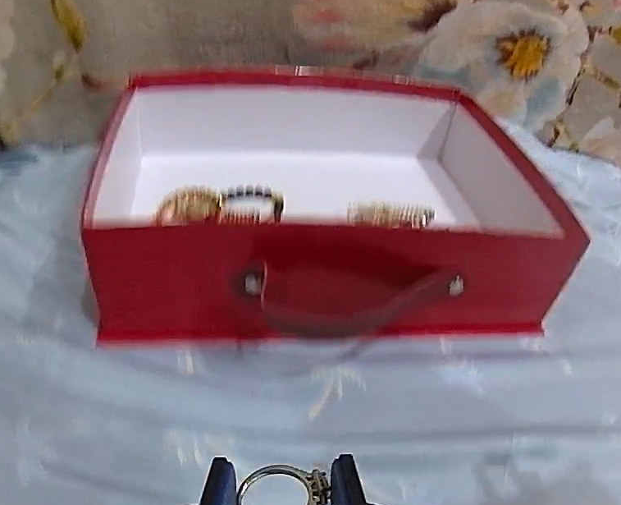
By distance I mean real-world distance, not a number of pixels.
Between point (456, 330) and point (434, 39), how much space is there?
0.326 m

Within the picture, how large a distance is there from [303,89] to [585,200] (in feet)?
1.090

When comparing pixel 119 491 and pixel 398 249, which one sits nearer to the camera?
pixel 119 491

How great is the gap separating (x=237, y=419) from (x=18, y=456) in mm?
124

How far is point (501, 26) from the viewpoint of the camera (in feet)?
1.617

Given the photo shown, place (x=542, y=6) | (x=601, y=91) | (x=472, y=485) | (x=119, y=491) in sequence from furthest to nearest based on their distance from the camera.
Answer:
(x=601, y=91) > (x=542, y=6) > (x=472, y=485) > (x=119, y=491)

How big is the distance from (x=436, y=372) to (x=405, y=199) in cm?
20.6

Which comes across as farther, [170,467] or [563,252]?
[563,252]

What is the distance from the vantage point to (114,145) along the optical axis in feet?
1.172

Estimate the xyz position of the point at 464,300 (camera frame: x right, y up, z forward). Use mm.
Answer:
(104, -30, 329)

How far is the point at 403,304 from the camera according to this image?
11.50 inches

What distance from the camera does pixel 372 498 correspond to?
232 mm

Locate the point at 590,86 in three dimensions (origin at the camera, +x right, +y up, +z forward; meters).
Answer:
(0.357, 0.227, 0.557)

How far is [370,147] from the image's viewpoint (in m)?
0.526

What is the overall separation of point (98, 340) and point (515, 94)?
52.3cm

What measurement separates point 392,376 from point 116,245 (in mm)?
182

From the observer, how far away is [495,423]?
0.281m

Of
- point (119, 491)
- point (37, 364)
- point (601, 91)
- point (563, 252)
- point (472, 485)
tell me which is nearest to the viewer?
point (119, 491)

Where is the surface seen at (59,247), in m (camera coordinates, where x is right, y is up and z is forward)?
(-0.197, 0.010, 0.366)

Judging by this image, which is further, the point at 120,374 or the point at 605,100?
the point at 605,100

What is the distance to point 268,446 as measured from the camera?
9.79 inches

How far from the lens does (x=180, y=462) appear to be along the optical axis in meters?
0.232

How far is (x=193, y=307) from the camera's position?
298mm
